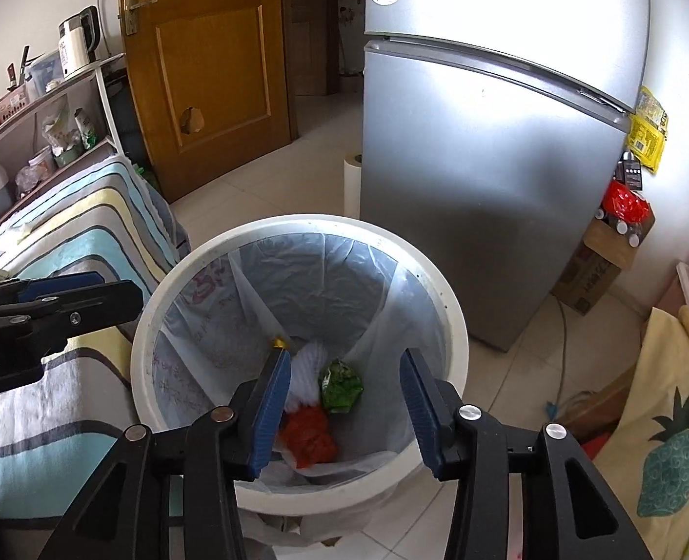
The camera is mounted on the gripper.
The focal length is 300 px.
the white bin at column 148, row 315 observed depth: 197 millimetres.
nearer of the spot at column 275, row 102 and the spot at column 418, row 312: The spot at column 418, row 312.
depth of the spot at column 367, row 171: 628 millimetres.
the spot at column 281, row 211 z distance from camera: 1089 millimetres.
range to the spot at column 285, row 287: 315 millimetres.
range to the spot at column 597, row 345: 663 millimetres.
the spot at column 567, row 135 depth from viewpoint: 303 millimetres.
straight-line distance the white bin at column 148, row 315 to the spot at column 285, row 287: 150 millimetres.
